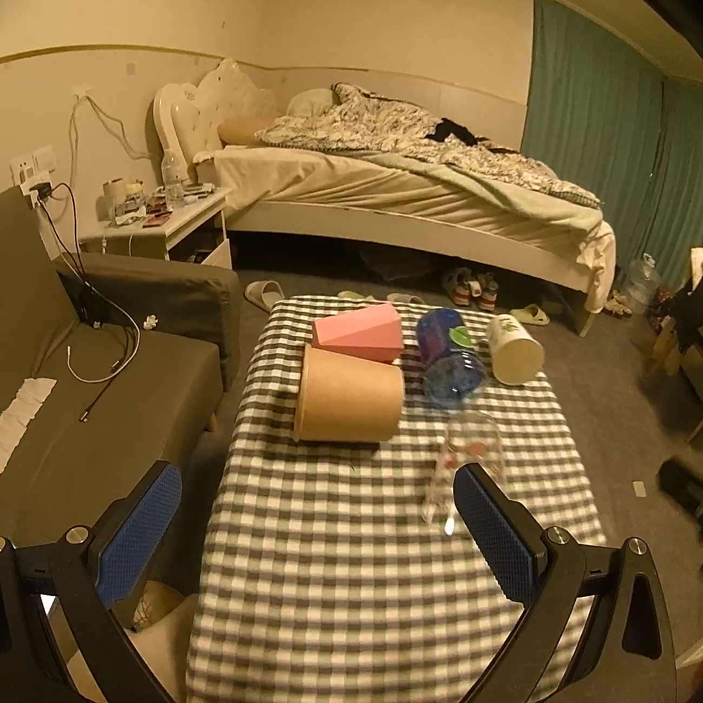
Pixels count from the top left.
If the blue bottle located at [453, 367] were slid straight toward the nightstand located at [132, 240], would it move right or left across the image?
Left.
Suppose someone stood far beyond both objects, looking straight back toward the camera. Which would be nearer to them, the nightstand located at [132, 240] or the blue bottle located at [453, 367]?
The nightstand.
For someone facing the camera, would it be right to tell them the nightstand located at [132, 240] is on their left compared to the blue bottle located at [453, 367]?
No.
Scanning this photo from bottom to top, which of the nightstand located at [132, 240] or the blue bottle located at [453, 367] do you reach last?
The nightstand.
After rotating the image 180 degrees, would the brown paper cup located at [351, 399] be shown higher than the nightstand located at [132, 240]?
Yes.
